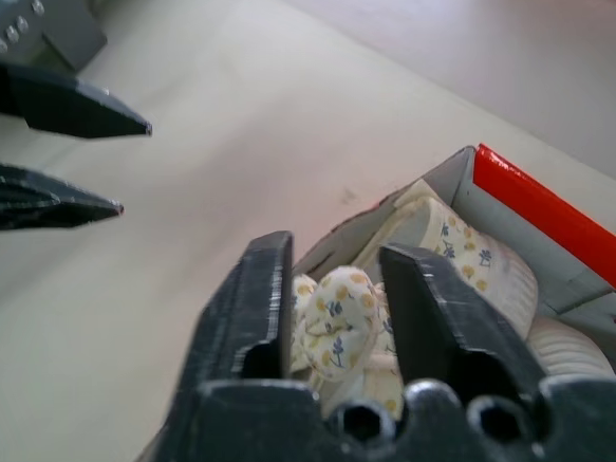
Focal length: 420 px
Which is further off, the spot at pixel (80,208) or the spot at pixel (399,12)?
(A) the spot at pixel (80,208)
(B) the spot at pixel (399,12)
B
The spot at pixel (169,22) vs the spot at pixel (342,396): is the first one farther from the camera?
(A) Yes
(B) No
A
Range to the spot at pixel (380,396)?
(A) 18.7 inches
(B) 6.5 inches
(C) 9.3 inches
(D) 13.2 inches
B
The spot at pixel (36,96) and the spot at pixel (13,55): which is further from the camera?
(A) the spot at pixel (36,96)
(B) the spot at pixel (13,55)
B
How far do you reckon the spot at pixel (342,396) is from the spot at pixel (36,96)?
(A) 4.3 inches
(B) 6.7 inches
B
